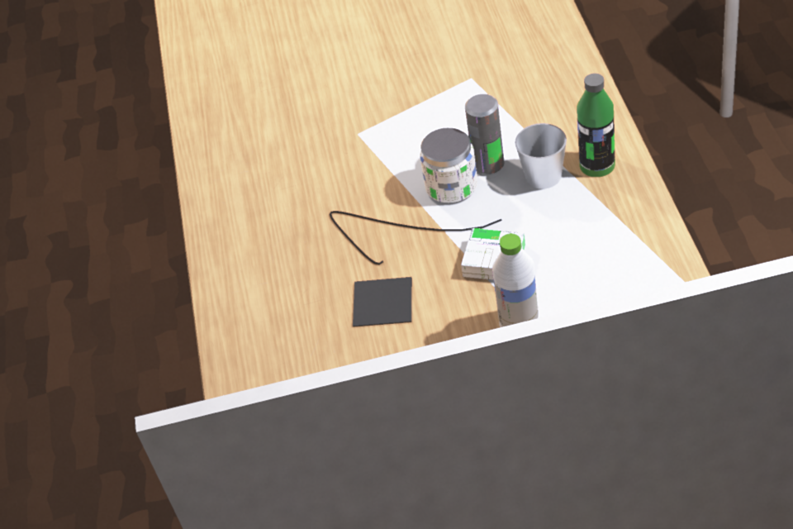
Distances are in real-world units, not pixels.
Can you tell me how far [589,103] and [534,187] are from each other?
0.570 feet

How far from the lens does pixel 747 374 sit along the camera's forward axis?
1.581 m

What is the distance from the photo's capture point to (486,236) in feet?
6.758

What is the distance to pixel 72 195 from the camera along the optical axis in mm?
3216

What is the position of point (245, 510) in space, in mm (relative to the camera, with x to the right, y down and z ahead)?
(-177, 289, 1578)

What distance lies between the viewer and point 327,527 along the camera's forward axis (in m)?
1.638

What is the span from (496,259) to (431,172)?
0.285 metres

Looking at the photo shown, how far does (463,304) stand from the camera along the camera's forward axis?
2.012m

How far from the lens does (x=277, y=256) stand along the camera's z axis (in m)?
2.133

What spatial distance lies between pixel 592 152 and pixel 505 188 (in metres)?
0.151

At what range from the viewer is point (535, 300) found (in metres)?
1.923

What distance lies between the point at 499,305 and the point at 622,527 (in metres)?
0.359

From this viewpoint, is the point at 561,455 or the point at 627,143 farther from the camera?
the point at 627,143

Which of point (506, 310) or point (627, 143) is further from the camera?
point (627, 143)

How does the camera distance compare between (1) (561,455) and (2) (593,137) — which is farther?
(2) (593,137)

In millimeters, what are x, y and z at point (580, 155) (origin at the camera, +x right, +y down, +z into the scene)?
(293, -173, 2144)

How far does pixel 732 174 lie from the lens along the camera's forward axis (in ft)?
9.712
